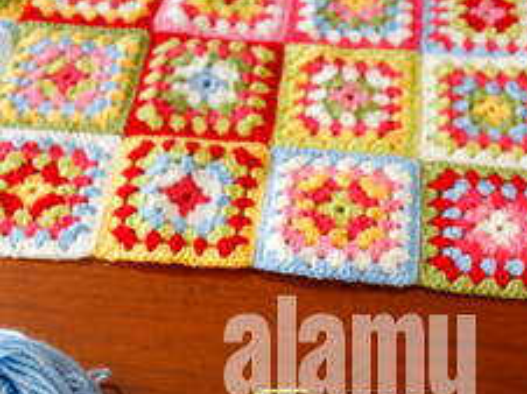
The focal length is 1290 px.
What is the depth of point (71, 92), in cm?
82.6
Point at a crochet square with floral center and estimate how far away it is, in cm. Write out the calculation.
Pixel: (185, 203)
Edges: (103, 224), (262, 185)
Size in the image = √((262 - 103)² + (224 - 185)²) = 164 px
Actual size ≈ 10.0 cm
Distance from the camera = focal length × actual size / size in the image = 1290 × 10.0 / 164 = 78.7 cm
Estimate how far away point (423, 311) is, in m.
0.767
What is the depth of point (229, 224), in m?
0.783
